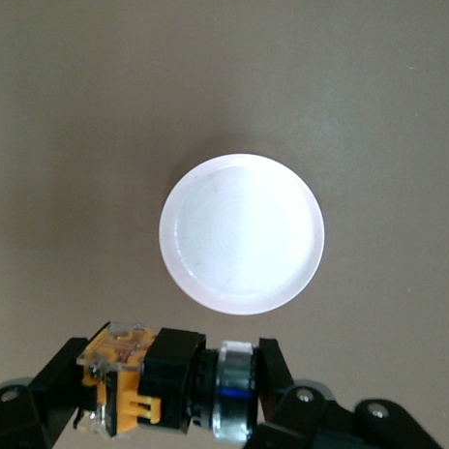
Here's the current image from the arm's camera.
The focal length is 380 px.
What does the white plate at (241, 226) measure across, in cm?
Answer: Looks like 18.6 centimeters.
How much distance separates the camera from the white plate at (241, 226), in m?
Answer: That's 0.437 meters.
